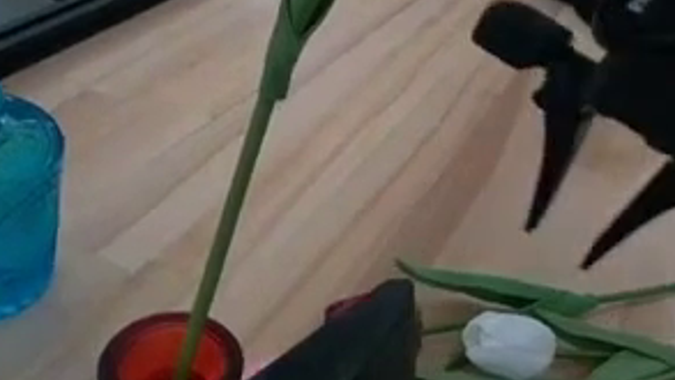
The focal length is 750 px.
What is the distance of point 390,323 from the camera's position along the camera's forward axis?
89mm

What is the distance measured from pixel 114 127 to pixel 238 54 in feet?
0.387

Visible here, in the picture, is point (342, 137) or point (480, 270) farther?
point (342, 137)

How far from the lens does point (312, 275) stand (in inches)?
15.81

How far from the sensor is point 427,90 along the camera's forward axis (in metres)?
0.555

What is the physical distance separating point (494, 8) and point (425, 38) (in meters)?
0.258

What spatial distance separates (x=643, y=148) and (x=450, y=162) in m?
0.166

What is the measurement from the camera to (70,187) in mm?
427

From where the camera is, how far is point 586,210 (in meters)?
0.475

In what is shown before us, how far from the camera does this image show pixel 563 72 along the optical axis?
1.157 ft

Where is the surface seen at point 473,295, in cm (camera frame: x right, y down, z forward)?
(7.5, 5.8, 40.4)

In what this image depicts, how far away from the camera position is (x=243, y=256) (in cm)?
40.6

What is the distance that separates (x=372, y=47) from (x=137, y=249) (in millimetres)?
267

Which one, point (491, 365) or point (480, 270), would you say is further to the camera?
point (480, 270)

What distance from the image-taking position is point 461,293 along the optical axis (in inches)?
15.97

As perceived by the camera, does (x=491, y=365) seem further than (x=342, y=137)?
No

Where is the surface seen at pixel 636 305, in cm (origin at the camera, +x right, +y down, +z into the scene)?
(17.7, 6.9, 41.8)

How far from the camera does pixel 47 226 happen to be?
34.3 cm

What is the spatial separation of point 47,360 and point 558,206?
11.88 inches

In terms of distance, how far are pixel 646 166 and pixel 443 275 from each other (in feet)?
0.708

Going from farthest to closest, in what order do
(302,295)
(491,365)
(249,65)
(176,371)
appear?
1. (249,65)
2. (302,295)
3. (491,365)
4. (176,371)

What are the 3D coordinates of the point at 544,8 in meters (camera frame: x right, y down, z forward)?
(0.201, -0.177, 0.699)

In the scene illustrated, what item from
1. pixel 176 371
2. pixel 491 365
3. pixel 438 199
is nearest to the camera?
pixel 176 371
